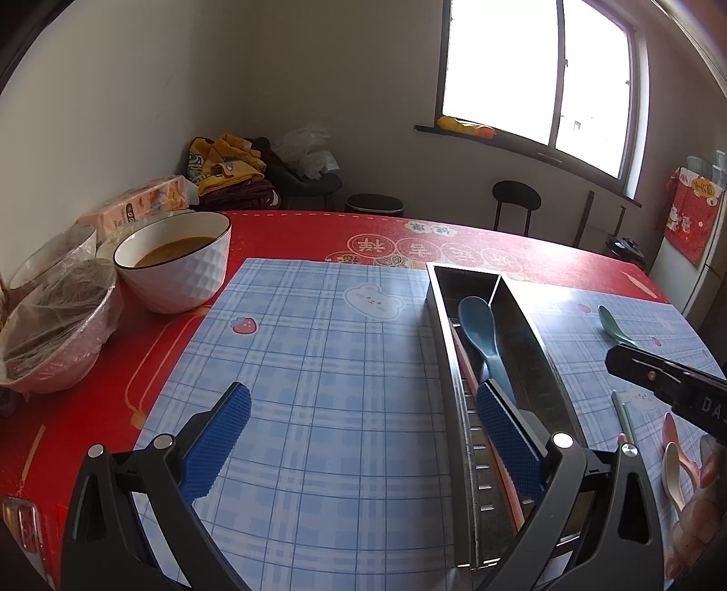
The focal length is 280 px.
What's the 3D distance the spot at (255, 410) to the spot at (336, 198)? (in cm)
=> ~113.0 centimetres
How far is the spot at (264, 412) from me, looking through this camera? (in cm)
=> Close to 18.4 centimetres.
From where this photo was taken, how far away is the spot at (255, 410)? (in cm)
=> Somewhere near 18.4 centimetres.
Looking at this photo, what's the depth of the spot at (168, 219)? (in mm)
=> Its depth is about 298 millimetres.
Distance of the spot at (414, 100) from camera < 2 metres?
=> yes
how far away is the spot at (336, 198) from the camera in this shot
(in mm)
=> About 1176 millimetres.
